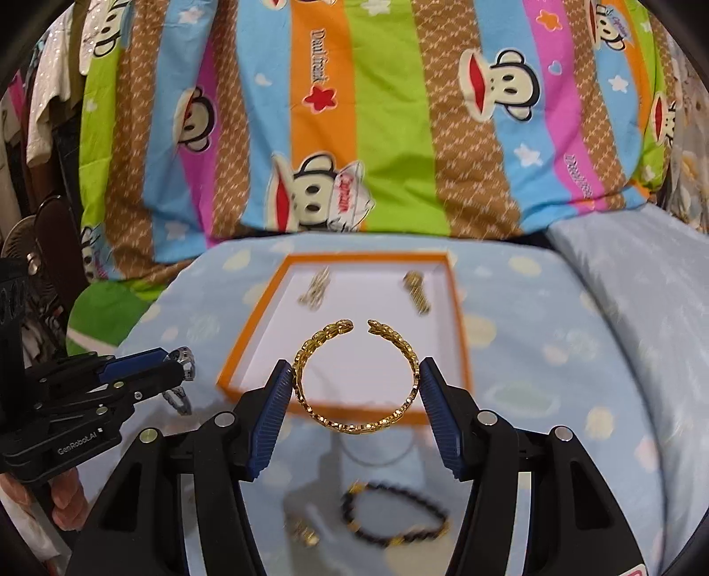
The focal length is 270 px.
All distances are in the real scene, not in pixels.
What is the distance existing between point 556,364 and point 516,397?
0.06m

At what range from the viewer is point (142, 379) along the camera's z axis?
12.0cm

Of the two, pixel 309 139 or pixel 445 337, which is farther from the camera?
pixel 309 139

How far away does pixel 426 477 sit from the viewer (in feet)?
0.53

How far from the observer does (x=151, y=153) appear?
40.4 cm

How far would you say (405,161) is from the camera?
45.7 cm

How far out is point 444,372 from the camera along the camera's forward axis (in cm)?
22.9

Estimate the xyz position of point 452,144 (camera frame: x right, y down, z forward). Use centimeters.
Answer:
(18.2, -29.0, 43.6)

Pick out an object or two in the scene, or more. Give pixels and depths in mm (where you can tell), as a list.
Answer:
- light blue dotted cloth [554,355]: 221 mm
- black bead bracelet [395,516]
- striped monkey-print quilt [355,133]: 465 mm
- open gold bangle [355,423]
- watch [184,366]: 160 mm

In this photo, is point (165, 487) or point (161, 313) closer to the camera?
point (165, 487)

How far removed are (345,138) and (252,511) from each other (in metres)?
0.57

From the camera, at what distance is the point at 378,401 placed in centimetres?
21.9

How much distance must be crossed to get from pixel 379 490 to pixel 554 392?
0.17 m

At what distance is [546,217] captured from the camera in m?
0.38

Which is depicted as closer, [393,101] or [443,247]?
[443,247]

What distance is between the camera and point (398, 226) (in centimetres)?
47.7

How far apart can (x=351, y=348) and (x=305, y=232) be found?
0.895ft

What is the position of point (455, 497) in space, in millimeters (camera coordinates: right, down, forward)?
(70, 139, 146)
